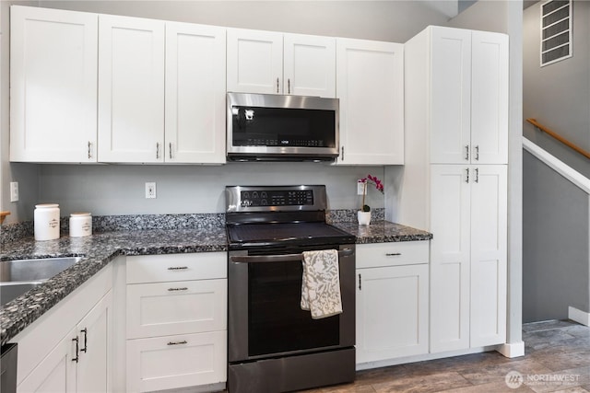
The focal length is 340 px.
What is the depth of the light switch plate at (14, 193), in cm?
194.8
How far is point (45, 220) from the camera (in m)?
1.963
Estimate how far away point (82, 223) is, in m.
2.066
